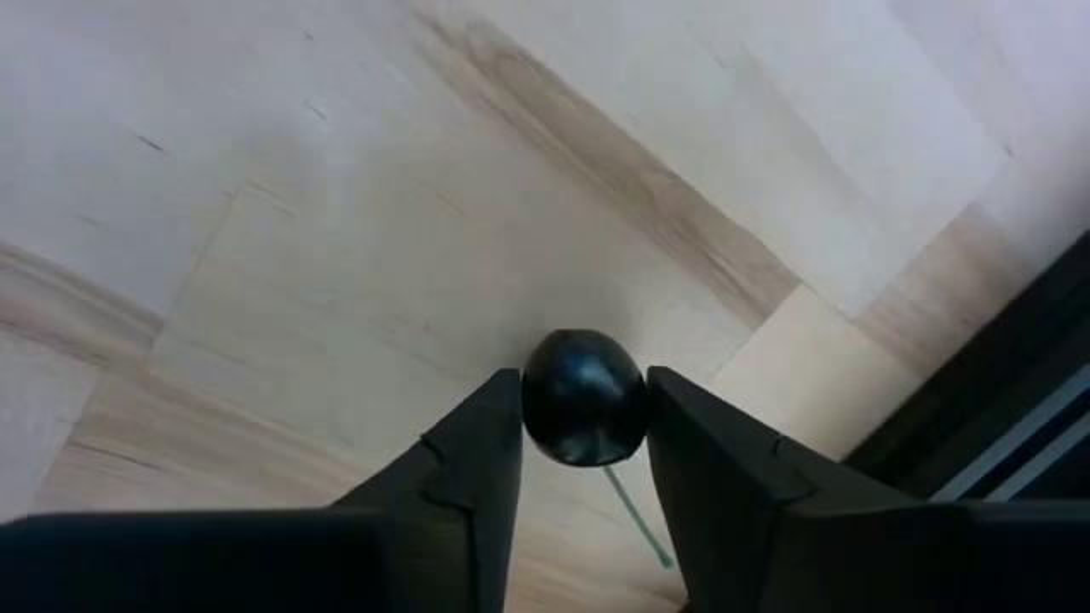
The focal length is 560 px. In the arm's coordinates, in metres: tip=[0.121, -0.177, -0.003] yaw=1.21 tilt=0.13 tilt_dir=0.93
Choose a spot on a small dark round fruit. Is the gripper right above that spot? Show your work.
Small dark round fruit: pixel (583, 395)
Going straight down, the gripper lands at: (596, 399)
Gap right in the image ≈ -0.004 m
Gap up in the image ≈ 0.006 m
Image right, in the arm's axes = (cos(yaw), sin(yaw)) = (cos(1.21), sin(1.21)) = (0.353, 0.936)
Image up, in the arm's axes = (-sin(yaw), cos(yaw)) = (-0.936, 0.353)
Move = gap right × image right + gap up × image up = -0.004 × (0.353, 0.936) + 0.006 × (-0.936, 0.353) = (-0.007, -0.002) m
Target = tip + move = (0.121, -0.177) + (-0.007, -0.002) = (0.114, -0.179) m
Distance to move = √((-0.007)² + (-0.002)²) = 0.007 m
Lined up (within 0.02 m)? 0.007 < 0.02, so yes
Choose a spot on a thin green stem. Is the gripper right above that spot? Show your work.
Thin green stem: pixel (639, 513)
Going straight down, the gripper lands at: (596, 399)
Gap right in the image ≈ 0.015 m
Gap up in the image ≈ -0.042 m
Image right, in the arm's axes = (cos(yaw), sin(yaw)) = (cos(1.21), sin(1.21)) = (0.353, 0.936)
Image up, in the arm's axes = (-sin(yaw), cos(yaw)) = (-0.936, 0.353)
Move = gap right × image right + gap up × image up = 0.015 × (0.353, 0.936) + (-0.042) × (-0.936, 0.353) = (0.045, -0.001) m
Target = tip + move = (0.121, -0.177) + (0.045, -0.001) = (0.166, -0.178) m
Distance to move = √(0.045² + (-0.001)²) = 0.045 m
Lined up (within 0.02 m)? 0.045 ≥ 0.02, so no
